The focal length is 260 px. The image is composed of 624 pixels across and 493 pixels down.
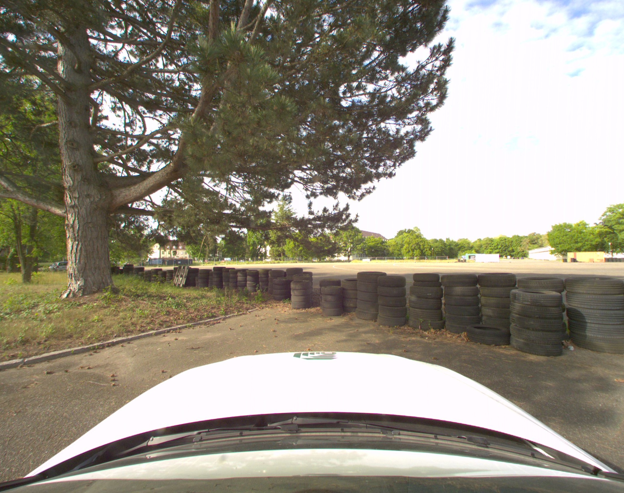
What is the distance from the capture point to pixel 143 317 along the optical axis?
19.3 ft

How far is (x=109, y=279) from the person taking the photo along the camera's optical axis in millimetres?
7734

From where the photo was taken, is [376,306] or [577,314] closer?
[577,314]

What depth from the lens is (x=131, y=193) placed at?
25.7ft

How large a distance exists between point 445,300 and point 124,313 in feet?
23.3

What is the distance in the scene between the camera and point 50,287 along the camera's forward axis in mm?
12602

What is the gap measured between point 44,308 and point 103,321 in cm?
221

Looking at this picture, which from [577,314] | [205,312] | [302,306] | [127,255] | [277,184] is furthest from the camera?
[127,255]

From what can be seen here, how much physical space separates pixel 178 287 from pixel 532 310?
43.3 feet

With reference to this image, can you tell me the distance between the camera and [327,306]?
695 centimetres

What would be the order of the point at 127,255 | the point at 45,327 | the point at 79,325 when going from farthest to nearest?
the point at 127,255 → the point at 79,325 → the point at 45,327

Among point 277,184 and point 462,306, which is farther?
point 462,306

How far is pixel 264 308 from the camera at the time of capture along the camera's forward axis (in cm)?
811

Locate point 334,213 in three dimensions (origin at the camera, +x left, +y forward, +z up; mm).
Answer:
(-1027, 12114, 1500)

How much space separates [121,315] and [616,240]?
4714 inches

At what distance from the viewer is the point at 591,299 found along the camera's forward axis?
13.4 ft

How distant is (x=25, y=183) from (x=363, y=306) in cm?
1734

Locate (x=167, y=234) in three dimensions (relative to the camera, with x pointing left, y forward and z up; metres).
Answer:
(7.72, 14.02, 0.66)

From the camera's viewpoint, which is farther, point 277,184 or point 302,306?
point 302,306

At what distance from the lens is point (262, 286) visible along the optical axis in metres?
11.5

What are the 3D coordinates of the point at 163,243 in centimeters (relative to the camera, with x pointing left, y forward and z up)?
(848, 1504, 15)

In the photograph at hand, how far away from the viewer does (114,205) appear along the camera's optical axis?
7876 mm

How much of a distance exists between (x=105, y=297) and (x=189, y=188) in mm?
4466
